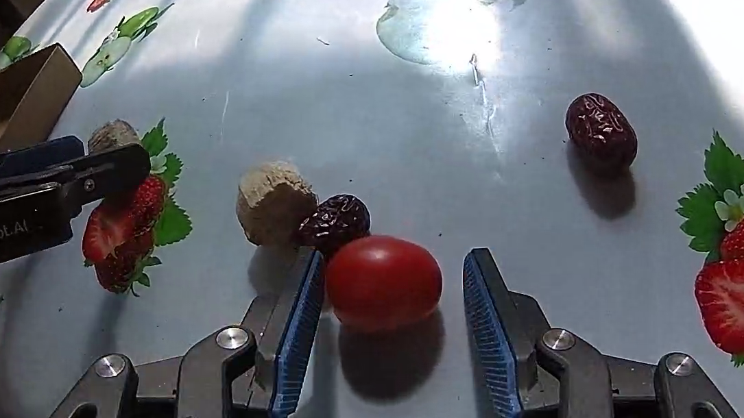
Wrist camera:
In the real world, how wide is the red tomato at pixel x=383, y=278?
Answer:
3.1 cm
How far back from the lens is the dark wrinkled date at pixel x=337, y=216?
Answer:
13.0 cm
Camera-to-red tomato at pixel x=383, y=278 range?
Answer:
10.5 cm
